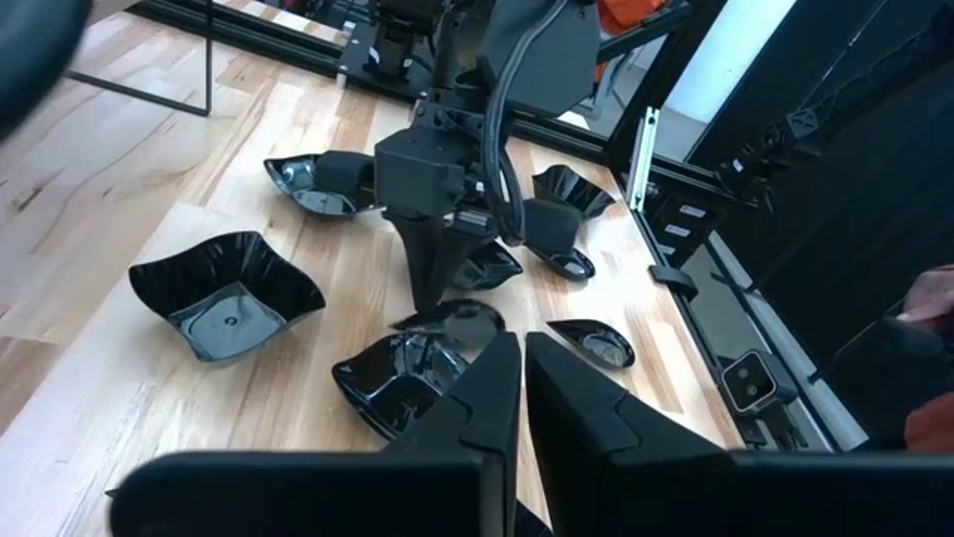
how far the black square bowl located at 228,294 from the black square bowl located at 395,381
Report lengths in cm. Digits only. 13.6
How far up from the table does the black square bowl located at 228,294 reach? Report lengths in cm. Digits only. 3.4
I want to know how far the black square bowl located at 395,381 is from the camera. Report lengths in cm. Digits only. 30.4
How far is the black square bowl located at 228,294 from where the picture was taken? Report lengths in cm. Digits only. 33.4
